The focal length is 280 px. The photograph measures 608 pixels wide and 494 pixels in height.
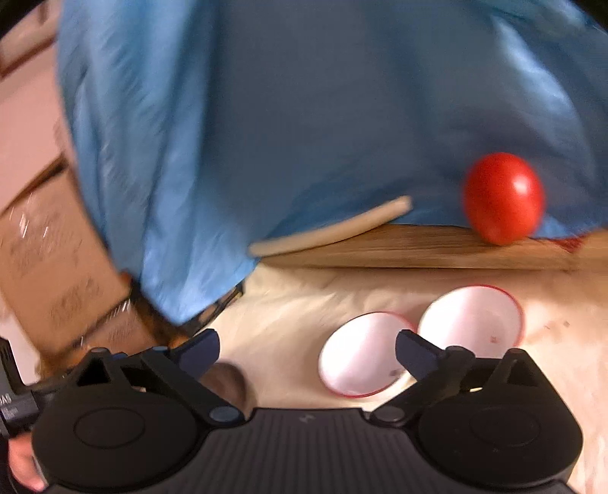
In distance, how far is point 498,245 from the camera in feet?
0.615

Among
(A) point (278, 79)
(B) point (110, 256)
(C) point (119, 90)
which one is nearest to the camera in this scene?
(C) point (119, 90)

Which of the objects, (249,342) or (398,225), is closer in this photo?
(398,225)

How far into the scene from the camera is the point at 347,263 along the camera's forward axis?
12.09 inches

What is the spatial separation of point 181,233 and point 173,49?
225 mm

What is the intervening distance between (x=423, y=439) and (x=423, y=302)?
24.3 cm

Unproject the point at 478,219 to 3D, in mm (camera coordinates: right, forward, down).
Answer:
(131, 184, -33)

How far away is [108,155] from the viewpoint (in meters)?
0.180

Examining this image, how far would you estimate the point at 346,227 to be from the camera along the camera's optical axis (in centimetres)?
31.1

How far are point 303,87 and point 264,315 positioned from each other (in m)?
0.297

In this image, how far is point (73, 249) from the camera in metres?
0.264

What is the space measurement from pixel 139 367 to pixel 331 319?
0.272 meters

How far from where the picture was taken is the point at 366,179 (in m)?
0.303

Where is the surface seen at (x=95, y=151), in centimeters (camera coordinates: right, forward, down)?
(-24.0, 23.3, -12.7)

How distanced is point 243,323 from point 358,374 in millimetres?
201

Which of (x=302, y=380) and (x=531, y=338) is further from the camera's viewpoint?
(x=302, y=380)

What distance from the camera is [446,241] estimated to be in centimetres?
23.1

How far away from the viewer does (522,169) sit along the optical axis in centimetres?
15.0

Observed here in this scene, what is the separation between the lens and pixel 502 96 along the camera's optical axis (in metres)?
0.136

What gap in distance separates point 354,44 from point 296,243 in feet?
0.798

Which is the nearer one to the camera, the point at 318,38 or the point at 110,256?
the point at 318,38

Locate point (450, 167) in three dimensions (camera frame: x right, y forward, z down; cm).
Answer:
(13.3, 22.5, -8.8)

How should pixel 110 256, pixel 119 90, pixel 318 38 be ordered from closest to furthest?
1. pixel 119 90
2. pixel 318 38
3. pixel 110 256
